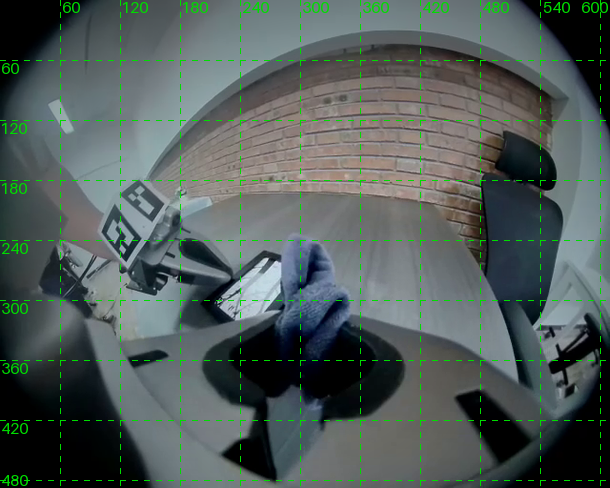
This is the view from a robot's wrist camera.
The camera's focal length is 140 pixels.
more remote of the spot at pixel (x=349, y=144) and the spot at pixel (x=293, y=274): the spot at pixel (x=349, y=144)
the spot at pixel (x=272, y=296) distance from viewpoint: 19.4 cm
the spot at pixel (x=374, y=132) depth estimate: 47.9 cm
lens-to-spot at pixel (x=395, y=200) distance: 53.7 cm
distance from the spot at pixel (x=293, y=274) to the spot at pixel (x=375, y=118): 69.7 cm
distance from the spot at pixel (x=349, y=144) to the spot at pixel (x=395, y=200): 31.7 cm
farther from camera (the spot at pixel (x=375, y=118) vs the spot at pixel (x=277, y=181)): the spot at pixel (x=277, y=181)
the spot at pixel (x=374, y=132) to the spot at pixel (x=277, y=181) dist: 57.1 cm
